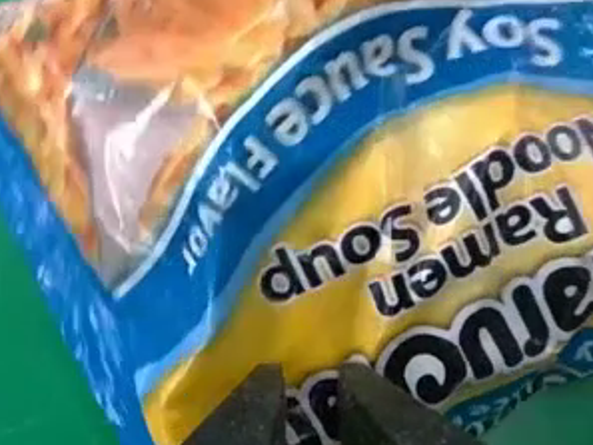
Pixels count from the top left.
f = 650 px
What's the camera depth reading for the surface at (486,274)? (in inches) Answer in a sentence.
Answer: The depth is 4.1 inches.
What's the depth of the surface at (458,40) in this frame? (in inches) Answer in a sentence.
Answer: I'd say 4.3 inches.
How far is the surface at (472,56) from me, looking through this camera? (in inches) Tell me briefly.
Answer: 4.3 inches from the camera.
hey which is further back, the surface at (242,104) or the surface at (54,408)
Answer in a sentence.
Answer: That's the surface at (54,408).
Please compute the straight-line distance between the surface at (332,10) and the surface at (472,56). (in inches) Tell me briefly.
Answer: Around 0.9 inches, point to point.
